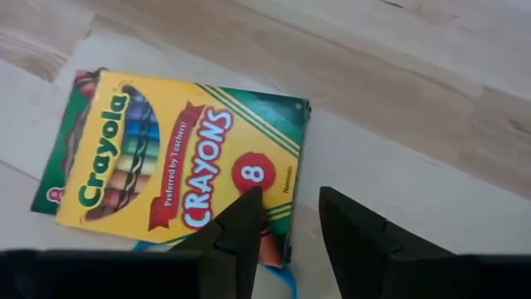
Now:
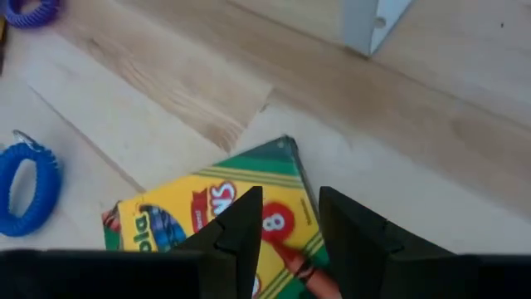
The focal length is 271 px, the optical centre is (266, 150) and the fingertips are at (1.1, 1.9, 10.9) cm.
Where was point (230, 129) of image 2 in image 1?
[52, 58]
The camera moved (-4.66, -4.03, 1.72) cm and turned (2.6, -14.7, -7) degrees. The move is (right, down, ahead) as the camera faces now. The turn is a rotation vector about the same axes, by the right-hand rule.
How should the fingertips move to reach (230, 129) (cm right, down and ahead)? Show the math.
Same point in image 1: (52, 58)
Lens distortion: small
Without the rotation = (52, 58) rotated by (-2.6, 14.7, 7) degrees = (159, 66)
Parallax in x = 159 - 230 = -71 px
Pixels from centre = 159 - 266 = -107 px
Depth = (focal length * move right - pixels from centre * move ahead) / parallax = (271 * (-4.66) - (-107) * 1.72) / (-71) = (-1262.86 - (-184.04)) / (-71) = -1078.82 / (-71) = 15.2 cm
Right of the camera = (x - centre x) * depth / focal length = (230 - 266) * 15.2 / 271 = -2.0 cm
Down from the camera = (y - centre y) * depth / focal length = (129 - 150) * 15.2 / 271 = -1.2 cm
From the fingertips = (right, down, depth) - fingertips = (-2.0, -1.2, 15.2) - (1.1, 1.9, 10.9) = (-3.1, -3.1, 4.3) cm
Between the fingers? no
